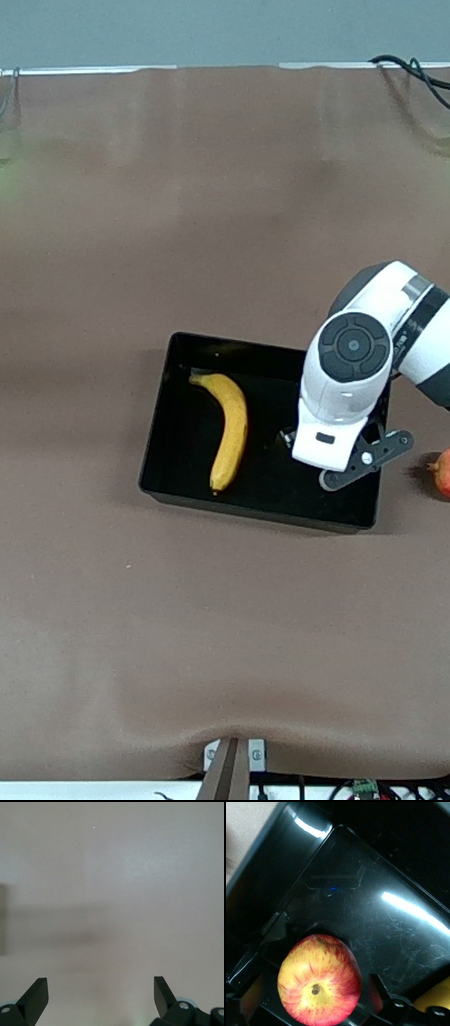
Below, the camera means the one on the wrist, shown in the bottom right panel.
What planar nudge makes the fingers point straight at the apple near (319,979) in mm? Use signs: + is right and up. 4, 18
